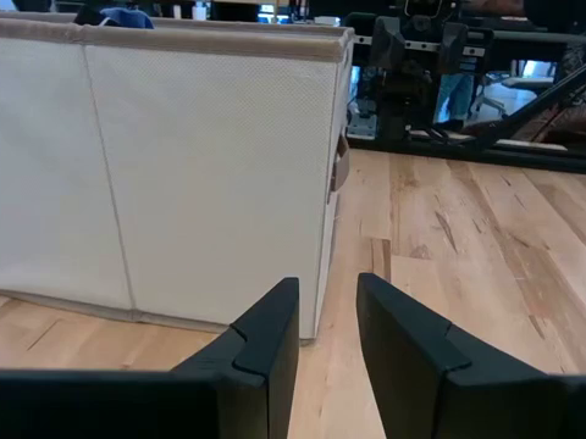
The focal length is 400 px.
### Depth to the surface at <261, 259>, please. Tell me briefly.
The camera sees the surface at <261, 259> at a depth of 27.6 centimeters.

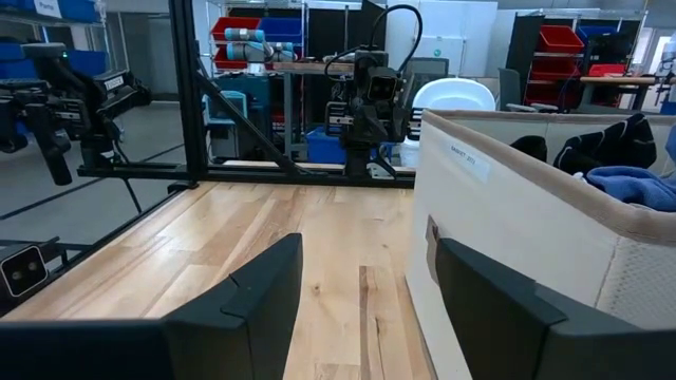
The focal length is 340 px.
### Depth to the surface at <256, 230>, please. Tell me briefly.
The camera sees the surface at <256, 230> at a depth of 53.7 centimeters.

